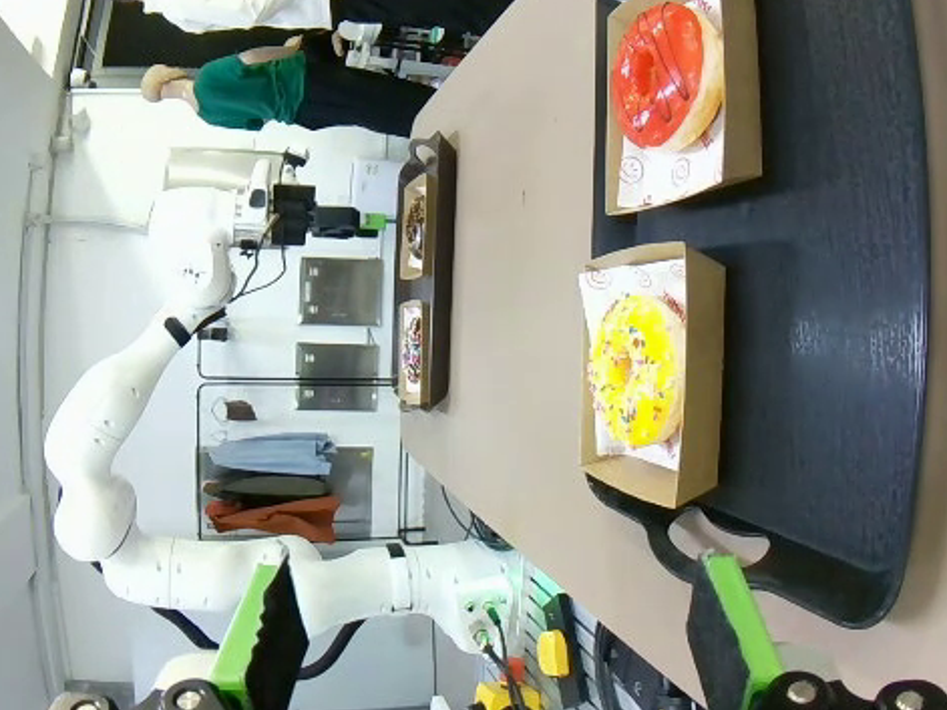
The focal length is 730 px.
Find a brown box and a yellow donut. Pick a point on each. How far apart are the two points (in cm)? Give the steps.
Brown box: at (658, 485), depth ≈ 39.9 cm
Yellow donut: at (640, 344), depth ≈ 41.3 cm
Offset across the image ≈ 8.0 cm
Depth offset = 41.3 − 39.9 = 1.4 cm
Straight-line distance = √(offset across the image² + depth offset²) = √(8.0² + 1.4²) = 8.1 cm
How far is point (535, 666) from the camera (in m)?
0.998
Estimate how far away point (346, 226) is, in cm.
103.8
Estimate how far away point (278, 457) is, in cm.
417.3
